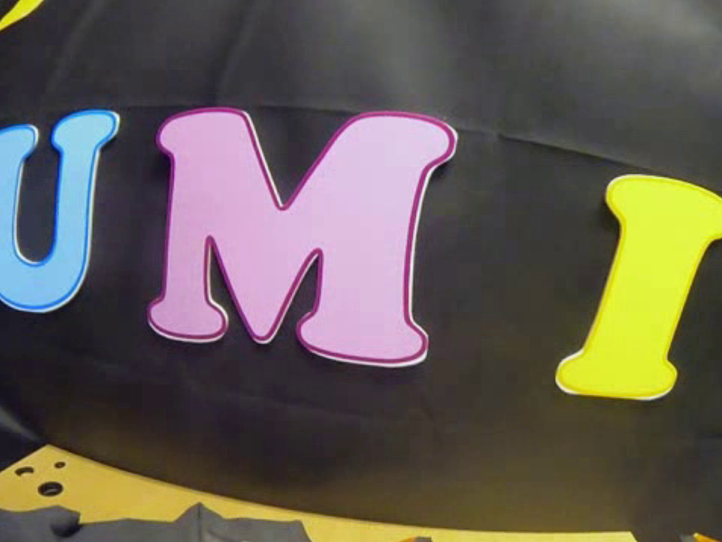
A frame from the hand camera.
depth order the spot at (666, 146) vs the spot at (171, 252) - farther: spot at (171, 252)
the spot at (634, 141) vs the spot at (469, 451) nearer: spot at (634, 141)
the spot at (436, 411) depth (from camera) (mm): 544
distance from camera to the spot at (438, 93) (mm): 492
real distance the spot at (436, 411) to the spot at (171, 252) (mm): 388
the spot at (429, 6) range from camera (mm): 487
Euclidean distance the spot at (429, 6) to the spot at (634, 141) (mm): 297
